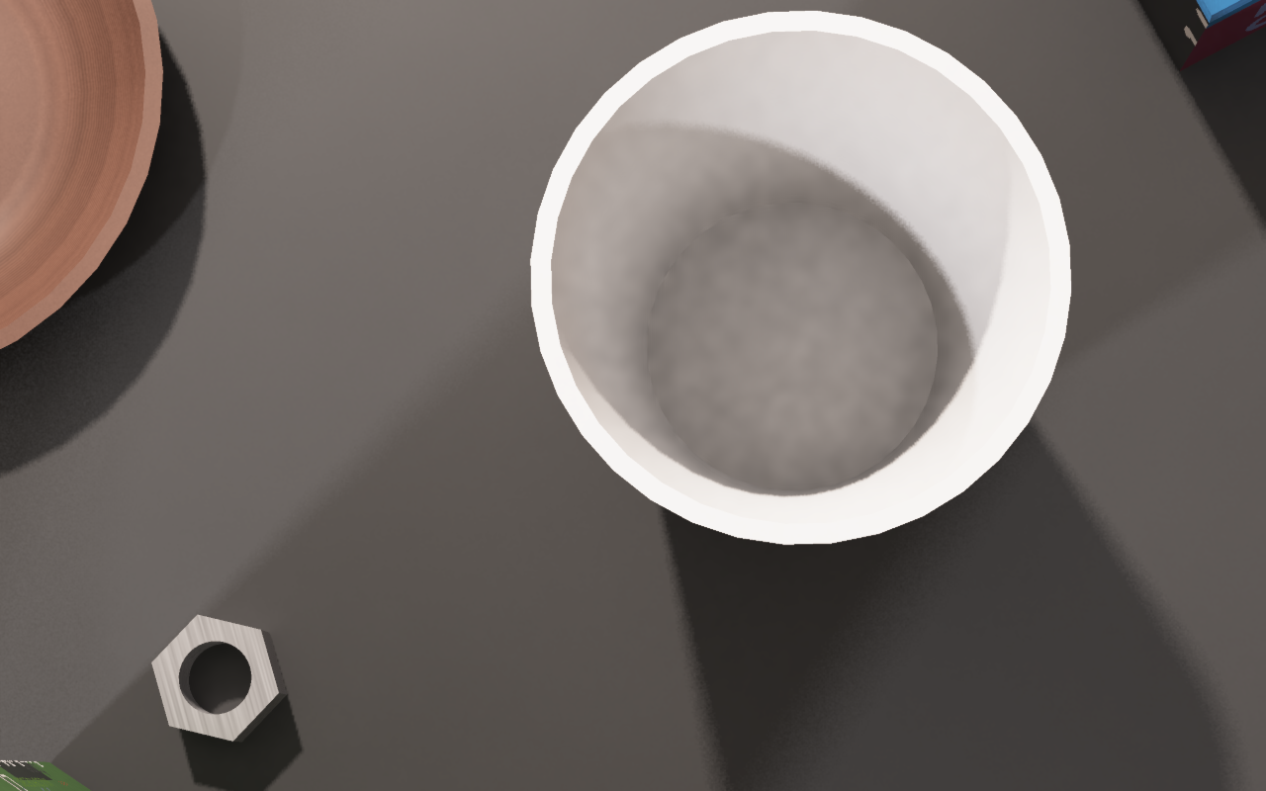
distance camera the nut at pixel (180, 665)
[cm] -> The estimated depth of the nut at pixel (180, 665) from the camera is 54.9 cm.
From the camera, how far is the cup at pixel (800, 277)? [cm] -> The camera is separated from the cup at pixel (800, 277) by 56.0 cm.
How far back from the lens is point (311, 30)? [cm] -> Point (311, 30) has a depth from the camera of 57.2 cm.
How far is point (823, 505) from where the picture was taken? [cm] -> Point (823, 505) is at a depth of 51.2 cm.
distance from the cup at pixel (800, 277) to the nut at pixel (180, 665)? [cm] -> A straight line from the cup at pixel (800, 277) to the nut at pixel (180, 665) would be 12.4 cm long.
